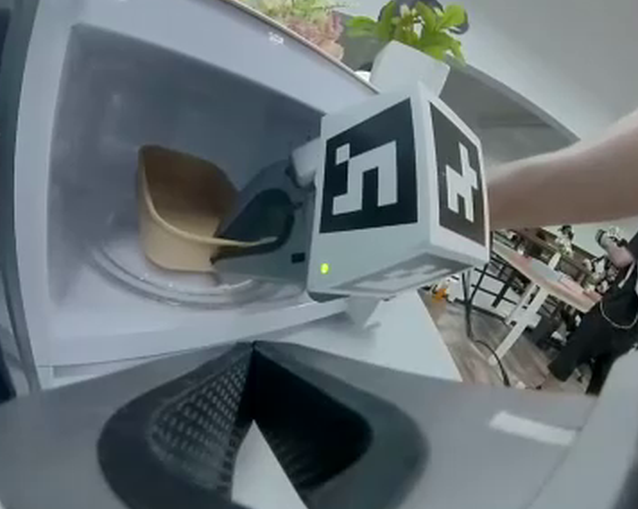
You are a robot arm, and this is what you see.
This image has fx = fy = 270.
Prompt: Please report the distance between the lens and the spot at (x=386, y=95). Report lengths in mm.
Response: I'd estimate 107 millimetres.

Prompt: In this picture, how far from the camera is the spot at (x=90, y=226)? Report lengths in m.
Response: About 0.206 metres.

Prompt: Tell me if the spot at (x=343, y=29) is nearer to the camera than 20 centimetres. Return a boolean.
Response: false

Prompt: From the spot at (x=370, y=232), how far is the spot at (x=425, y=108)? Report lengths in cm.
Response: My estimate is 5.3 centimetres.

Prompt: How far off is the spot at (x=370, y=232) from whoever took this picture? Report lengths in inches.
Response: The depth is 4.3 inches.

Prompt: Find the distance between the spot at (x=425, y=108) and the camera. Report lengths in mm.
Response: It's roughly 95 millimetres from the lens.

